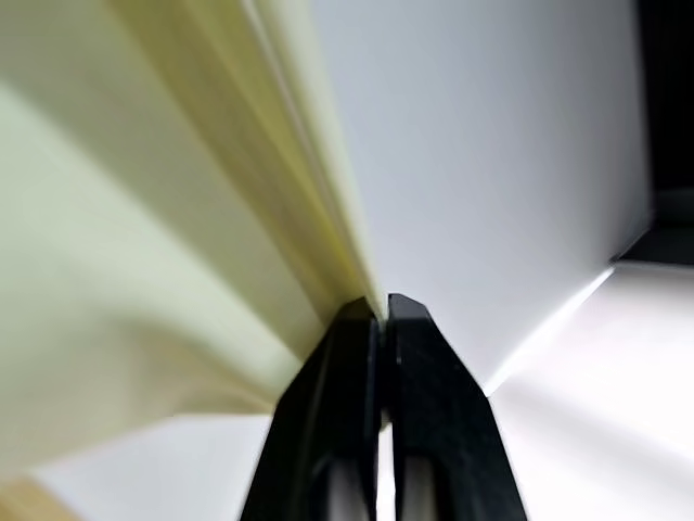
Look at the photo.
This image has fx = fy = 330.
When you look at this photo, can you tell me which of the two, the spot at 591,230 or the spot at 439,345, is positioned farther away from the camera that took it?
A) the spot at 591,230
B) the spot at 439,345
A
Let me know the depth of the spot at 486,404.
A) 2.9 cm
B) 4.2 cm
C) 6.2 cm
D) 9.0 cm
C
What's the distance to the spot at 392,307 from the camera position?
A) 13.7 cm
B) 23.6 cm
C) 8.0 cm
C
Give the 3D distance separating the spot at 392,307 and the spot at 486,404.
A) 5.8 cm
B) 1.4 cm
C) 11.6 cm
D) 2.9 cm
D
how far apart the spot at 591,230 and the spot at 439,345
A) 67.3 cm
B) 143.5 cm
C) 98.3 cm
D) 209.6 cm
C
